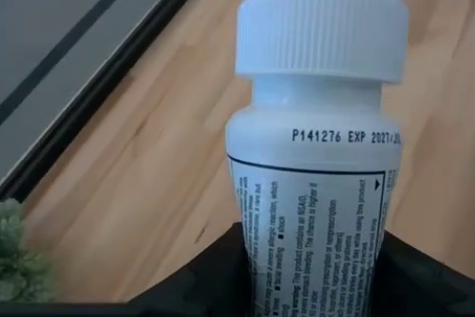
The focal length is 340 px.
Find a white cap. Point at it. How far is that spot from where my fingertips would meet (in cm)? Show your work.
Where the fingertips would meet: at (307, 243), depth ≈ 11.0 cm
White cap: at (310, 34), depth ≈ 7.0 cm
Ahead = object depth - fingertip depth = 7.0 - 11.0 = -4.0 cm
Right of the fingertips ≈ -0.3 cm
Down from the fingertips ≈ -5.0 cm
Straight-line distance = √(ahead² + right² + down²) = √((-4.0)² + (-0.3)² + (-5.0)²) = 6.4 cm
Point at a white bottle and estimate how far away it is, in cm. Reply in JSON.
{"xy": [314, 148], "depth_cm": 7.1}
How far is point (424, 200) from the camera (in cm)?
39.5
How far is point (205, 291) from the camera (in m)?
0.064
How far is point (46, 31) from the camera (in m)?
1.575
